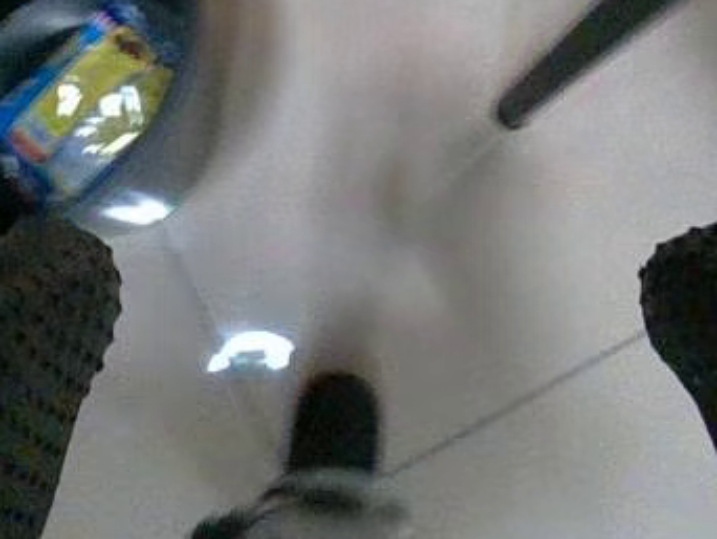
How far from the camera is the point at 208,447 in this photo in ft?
2.082

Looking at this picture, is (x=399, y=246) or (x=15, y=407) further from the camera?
(x=399, y=246)

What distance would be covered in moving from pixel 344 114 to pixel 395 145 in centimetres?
4.5

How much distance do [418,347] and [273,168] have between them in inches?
6.77

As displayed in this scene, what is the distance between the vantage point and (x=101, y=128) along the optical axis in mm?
596

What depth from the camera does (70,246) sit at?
92 mm

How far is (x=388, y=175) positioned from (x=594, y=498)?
28.2 centimetres

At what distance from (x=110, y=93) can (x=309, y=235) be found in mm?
180

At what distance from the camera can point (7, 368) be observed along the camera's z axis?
0.073 meters

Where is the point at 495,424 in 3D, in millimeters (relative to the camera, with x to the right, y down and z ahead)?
(101, 113, 641)

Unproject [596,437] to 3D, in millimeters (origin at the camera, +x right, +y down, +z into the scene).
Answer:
(175, 122, 641)

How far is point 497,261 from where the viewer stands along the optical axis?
63.4 centimetres

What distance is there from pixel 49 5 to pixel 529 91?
0.361 metres

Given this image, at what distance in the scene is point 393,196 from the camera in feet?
2.071

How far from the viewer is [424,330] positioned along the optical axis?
0.639 m

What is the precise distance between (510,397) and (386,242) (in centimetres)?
14.7

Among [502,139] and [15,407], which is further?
[502,139]

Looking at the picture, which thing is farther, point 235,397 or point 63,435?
point 235,397

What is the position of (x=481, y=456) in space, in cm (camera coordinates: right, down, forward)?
(9.0, 13.7, 64.4)

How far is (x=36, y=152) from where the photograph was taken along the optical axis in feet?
1.947

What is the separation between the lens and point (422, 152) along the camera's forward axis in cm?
62.7
